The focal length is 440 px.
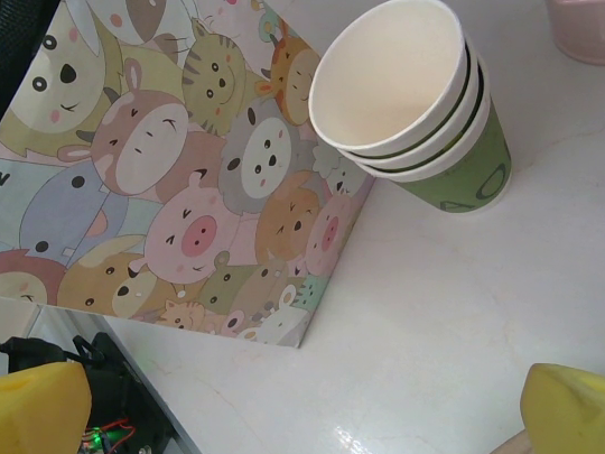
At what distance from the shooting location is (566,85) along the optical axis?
309mm

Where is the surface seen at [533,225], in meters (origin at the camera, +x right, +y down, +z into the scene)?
(0.155, -0.001, 0.294)

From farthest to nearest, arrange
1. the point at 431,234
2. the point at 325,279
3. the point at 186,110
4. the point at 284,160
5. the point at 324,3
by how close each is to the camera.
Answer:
the point at 324,3 → the point at 325,279 → the point at 431,234 → the point at 284,160 → the point at 186,110

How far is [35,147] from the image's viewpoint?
186mm

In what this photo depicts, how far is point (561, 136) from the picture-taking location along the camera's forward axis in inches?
11.84

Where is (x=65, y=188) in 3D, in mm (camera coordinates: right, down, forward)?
(-109, -18, 201)

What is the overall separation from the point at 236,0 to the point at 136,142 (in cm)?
9.9

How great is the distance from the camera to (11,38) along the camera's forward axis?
17.9 centimetres

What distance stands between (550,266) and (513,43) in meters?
0.18

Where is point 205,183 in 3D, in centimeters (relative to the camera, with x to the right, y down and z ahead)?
(-5.6, -2.5, 25.2)

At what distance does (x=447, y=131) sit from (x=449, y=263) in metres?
0.13

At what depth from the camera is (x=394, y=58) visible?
0.26 metres

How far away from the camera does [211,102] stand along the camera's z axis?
241 mm

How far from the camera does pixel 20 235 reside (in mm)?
196

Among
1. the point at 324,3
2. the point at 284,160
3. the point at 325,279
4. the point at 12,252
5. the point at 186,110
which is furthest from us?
the point at 324,3

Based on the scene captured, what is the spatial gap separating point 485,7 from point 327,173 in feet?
0.67

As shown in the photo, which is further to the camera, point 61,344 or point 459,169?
point 61,344

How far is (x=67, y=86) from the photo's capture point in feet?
0.61

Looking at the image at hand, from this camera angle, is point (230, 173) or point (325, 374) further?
point (325, 374)

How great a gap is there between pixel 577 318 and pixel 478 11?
10.29 inches

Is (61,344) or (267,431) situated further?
(61,344)

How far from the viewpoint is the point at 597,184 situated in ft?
0.91

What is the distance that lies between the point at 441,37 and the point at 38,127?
0.635 ft
